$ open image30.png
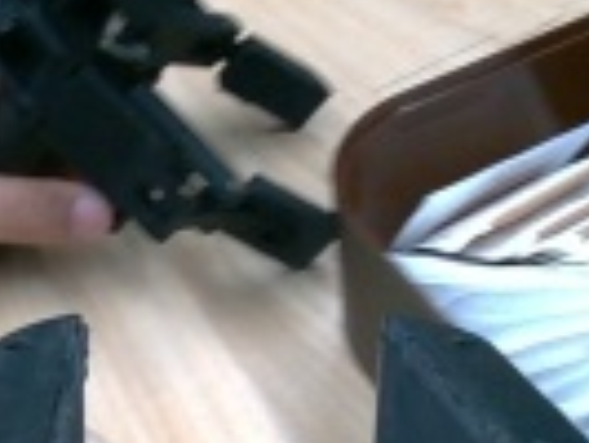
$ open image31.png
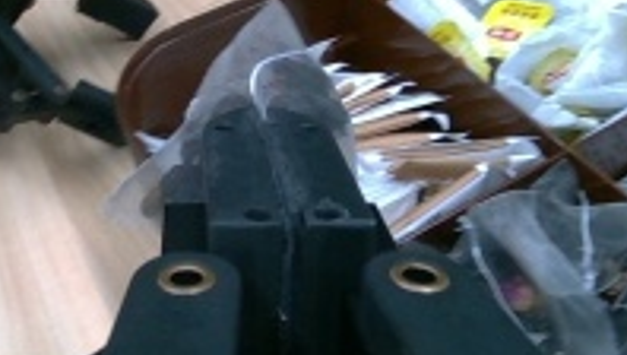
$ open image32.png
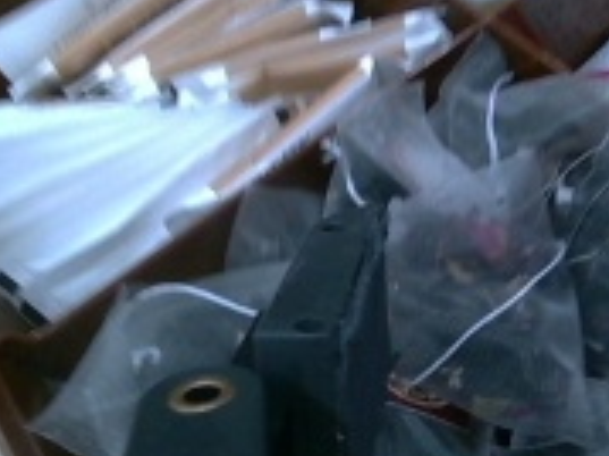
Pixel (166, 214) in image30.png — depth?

28.8 centimetres

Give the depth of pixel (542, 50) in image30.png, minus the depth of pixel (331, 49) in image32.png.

13.9 centimetres

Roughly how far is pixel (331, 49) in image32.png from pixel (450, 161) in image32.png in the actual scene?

4.6 centimetres

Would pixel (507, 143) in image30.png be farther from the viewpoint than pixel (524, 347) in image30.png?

yes

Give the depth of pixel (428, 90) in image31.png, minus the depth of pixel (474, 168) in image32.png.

14.2 centimetres

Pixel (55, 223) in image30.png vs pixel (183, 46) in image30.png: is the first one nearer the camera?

yes

